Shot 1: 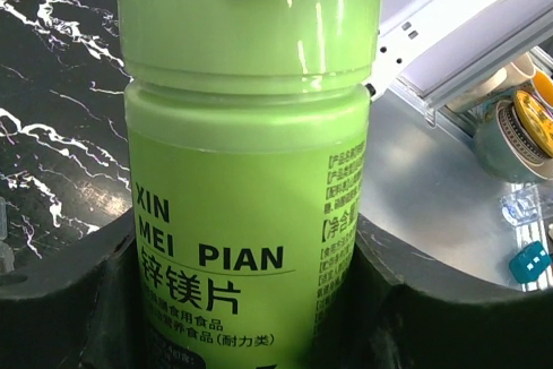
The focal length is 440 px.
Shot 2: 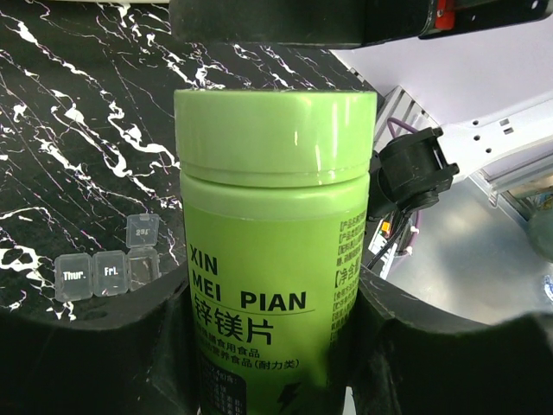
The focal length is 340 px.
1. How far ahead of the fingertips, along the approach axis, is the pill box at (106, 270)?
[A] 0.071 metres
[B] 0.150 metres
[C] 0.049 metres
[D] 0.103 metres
[A]
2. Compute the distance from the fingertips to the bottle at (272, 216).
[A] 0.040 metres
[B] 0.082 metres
[B]
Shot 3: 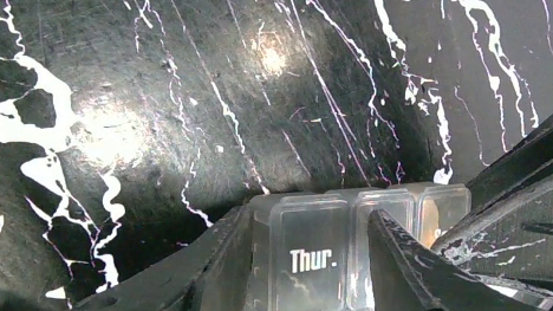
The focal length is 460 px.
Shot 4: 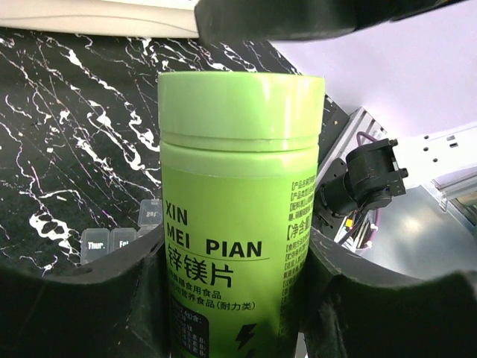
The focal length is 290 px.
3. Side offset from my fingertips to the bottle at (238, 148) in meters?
right by 0.002 metres
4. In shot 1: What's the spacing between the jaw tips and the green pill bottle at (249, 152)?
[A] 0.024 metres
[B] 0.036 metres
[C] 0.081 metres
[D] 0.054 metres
[C]
